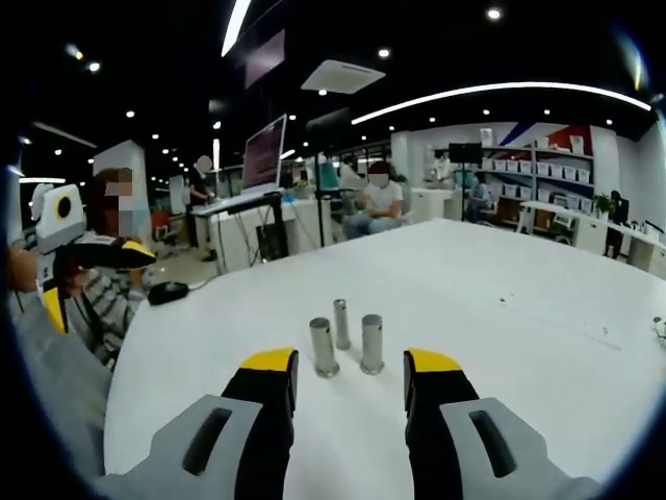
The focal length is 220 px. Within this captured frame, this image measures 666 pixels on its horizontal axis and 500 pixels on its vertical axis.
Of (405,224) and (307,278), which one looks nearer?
(307,278)

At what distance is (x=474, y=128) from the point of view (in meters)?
4.082

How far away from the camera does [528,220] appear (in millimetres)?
3135

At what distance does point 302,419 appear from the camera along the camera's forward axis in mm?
150

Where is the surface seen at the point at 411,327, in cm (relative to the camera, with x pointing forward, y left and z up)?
(26.8, -8.8, -9.6)

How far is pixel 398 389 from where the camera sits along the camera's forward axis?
0.583 ft

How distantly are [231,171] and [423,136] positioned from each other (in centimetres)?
512.9

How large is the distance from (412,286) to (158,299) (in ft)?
1.696

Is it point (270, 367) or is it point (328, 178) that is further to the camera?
point (328, 178)

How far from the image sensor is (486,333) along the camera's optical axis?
228 mm

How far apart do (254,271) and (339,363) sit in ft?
1.159

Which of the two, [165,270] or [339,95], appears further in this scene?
[339,95]

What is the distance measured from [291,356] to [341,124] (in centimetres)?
194.1

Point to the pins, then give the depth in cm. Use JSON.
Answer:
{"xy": [342, 324], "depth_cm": 23.1}

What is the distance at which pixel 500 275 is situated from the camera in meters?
0.374

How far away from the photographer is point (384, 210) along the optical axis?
2095 millimetres

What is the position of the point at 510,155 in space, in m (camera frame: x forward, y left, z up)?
(3.515, -3.713, 2.195)

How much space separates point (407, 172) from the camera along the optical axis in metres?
5.572
